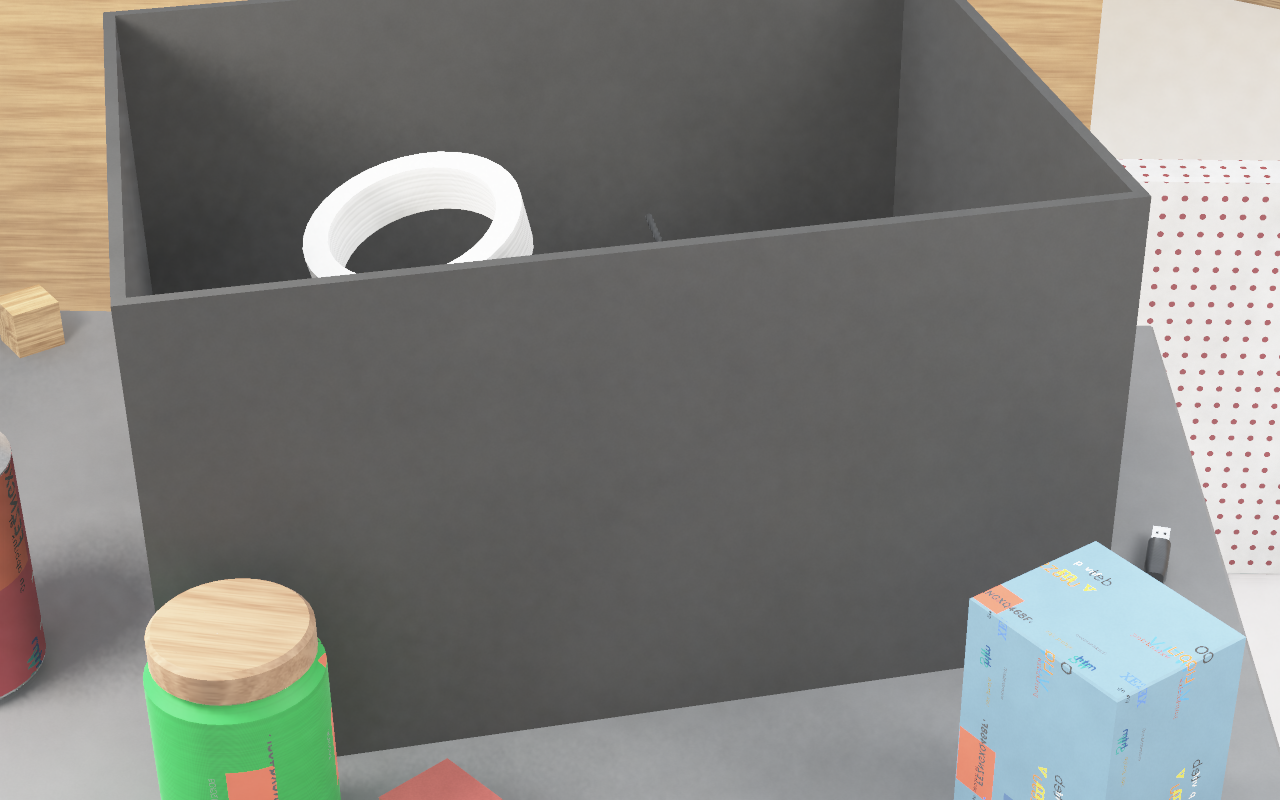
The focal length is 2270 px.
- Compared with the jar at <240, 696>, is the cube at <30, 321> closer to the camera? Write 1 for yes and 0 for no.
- 0
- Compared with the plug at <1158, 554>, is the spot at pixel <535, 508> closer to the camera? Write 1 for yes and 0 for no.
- 1
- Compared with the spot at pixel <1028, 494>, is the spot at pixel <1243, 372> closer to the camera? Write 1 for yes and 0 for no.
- 0
